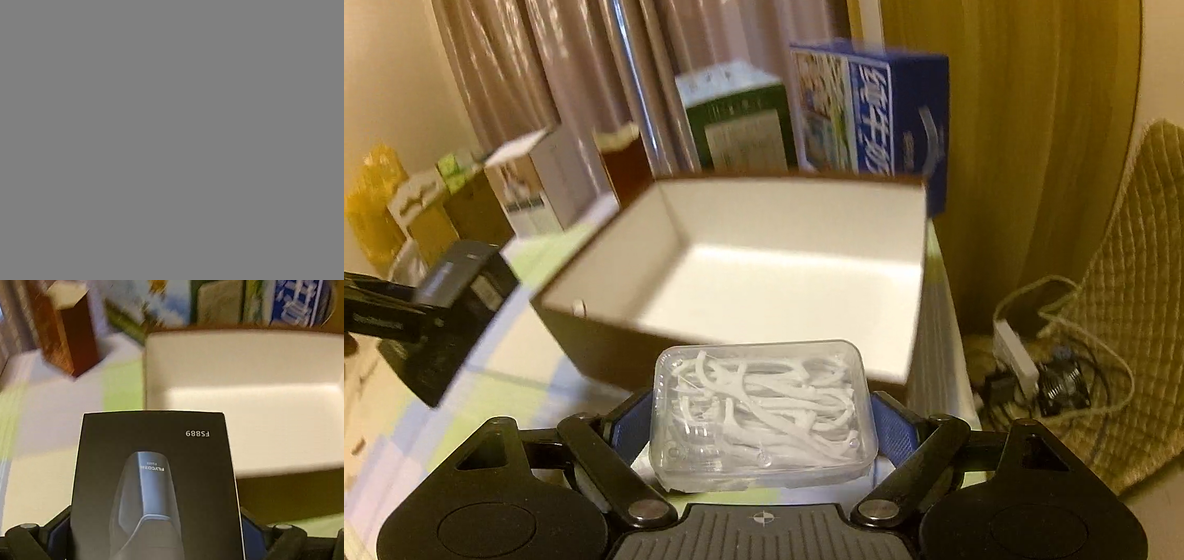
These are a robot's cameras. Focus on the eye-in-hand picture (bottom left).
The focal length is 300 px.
Question: i need the depth for the box at pixel (x=266, y=408)
[inches]
Answer: 18.1 in

Question: Find the depth of the black carton at pixel (x=154, y=501). [inches]
Answer: 4.7 in

Question: I want to know how far the table at pixel (x=22, y=464) is from the camera. [inches]
Answer: 15.6 in

Question: Depth-wise, which is further back, pixel (x=150, y=303) or pixel (x=70, y=476)?
Answer: Pixel (x=150, y=303)

Question: Pixel (x=24, y=324) and pixel (x=118, y=403): which of them is farther from the lens?
Answer: Pixel (x=24, y=324)

Question: please estimate depth for pixel (x=238, y=436)
[inches]
Answer: 16.7 in

Question: Which is closer to the camera if you compare pixel (x=186, y=510) and pixel (x=126, y=366)?
Answer: Pixel (x=186, y=510)

